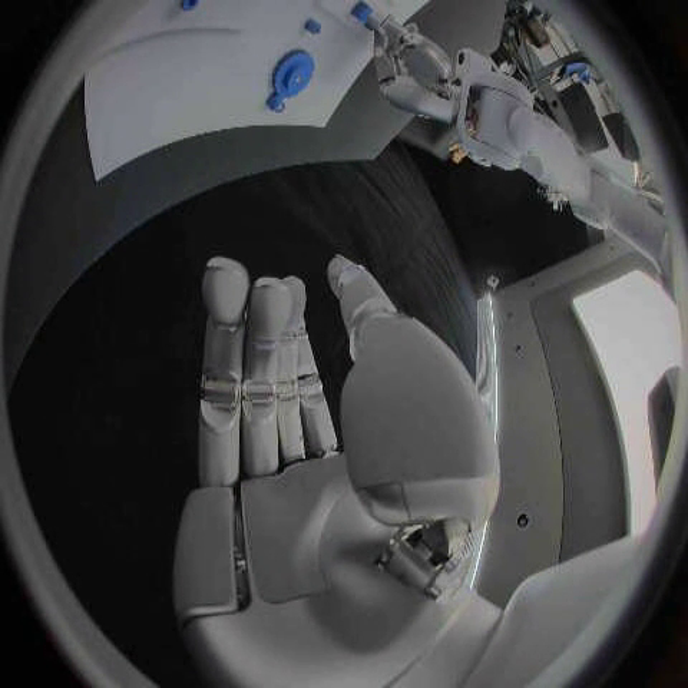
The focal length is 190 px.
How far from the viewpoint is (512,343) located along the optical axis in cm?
173.4

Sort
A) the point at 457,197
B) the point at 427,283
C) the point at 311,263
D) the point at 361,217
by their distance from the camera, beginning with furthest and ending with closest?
the point at 457,197 > the point at 427,283 > the point at 361,217 > the point at 311,263

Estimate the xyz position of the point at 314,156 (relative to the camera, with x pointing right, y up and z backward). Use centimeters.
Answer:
(-5.8, 36.6, -38.9)

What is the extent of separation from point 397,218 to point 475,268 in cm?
197.9

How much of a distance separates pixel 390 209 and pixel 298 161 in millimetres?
1240

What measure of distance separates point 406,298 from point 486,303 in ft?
7.66

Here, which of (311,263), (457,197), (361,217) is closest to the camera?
(311,263)

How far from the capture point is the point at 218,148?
0.633ft

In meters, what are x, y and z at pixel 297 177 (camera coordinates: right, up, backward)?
(-0.224, 0.730, -0.898)

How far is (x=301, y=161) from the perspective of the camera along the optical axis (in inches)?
14.68

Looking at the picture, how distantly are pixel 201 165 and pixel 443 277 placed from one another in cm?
203.2

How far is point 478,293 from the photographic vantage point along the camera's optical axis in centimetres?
266.9

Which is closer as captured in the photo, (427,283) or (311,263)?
(311,263)

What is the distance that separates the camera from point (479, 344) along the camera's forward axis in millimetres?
2171

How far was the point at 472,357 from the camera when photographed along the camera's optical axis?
190.2 cm

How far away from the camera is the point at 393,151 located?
1.74 m

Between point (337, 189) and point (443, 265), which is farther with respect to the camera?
point (443, 265)

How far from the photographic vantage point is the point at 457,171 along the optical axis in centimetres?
183.6

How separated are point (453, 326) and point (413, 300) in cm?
71.3

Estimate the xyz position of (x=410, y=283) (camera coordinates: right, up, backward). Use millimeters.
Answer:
(517, 344, -1300)

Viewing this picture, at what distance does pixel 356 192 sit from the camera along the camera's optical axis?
1.16 metres

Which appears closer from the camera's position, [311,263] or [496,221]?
[311,263]

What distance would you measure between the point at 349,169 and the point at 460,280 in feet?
6.04
